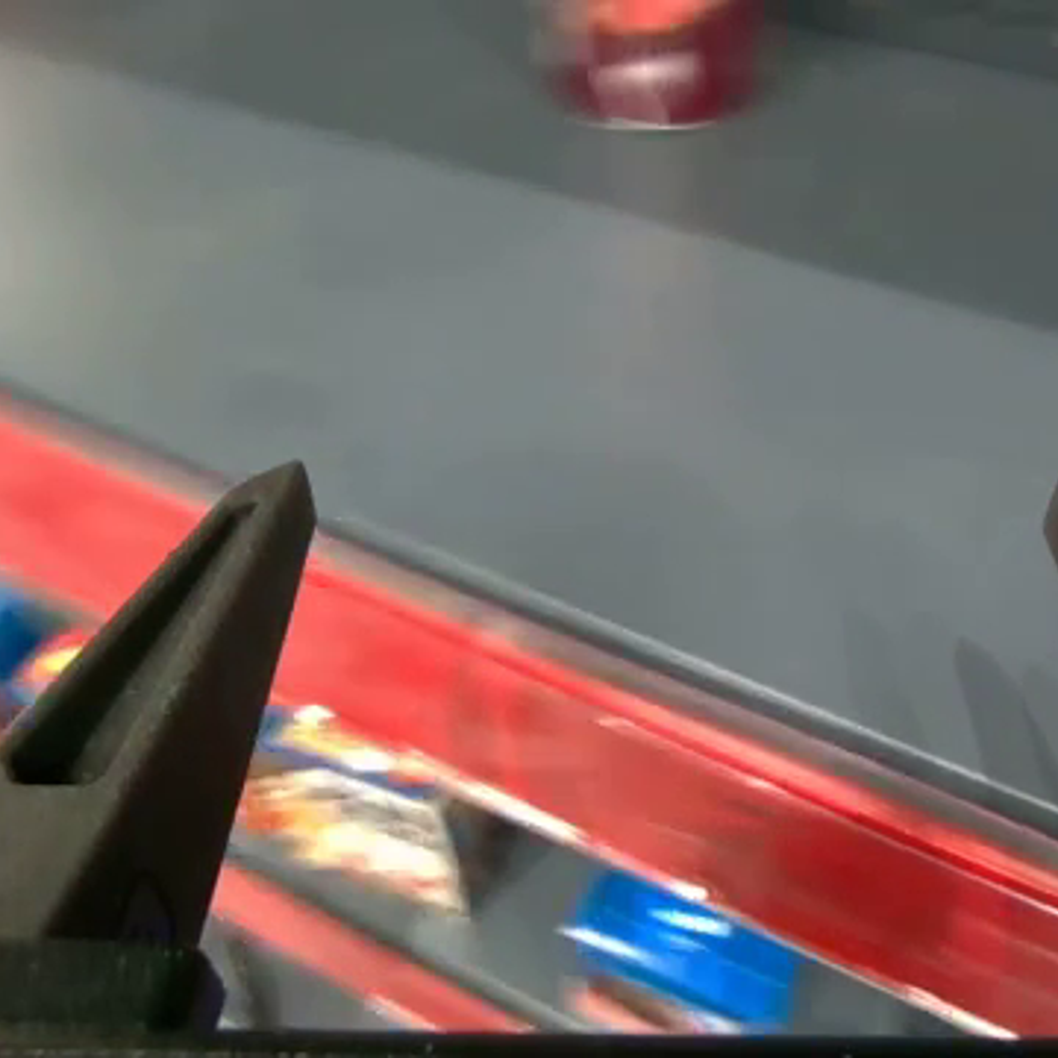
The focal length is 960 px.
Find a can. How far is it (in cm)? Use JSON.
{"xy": [653, 60], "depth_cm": 29.7}
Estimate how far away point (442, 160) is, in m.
0.286
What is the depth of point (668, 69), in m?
0.298
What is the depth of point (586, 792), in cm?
19.0
